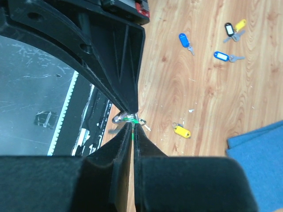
closer to camera (the surface at 179,159 vs the yellow-tagged key @ 240,24)	the surface at 179,159
closer to camera (the blue-tagged key @ 183,39 vs the surface at 88,56)	the surface at 88,56
camera range to the black-tagged key @ 228,29	0.545 m
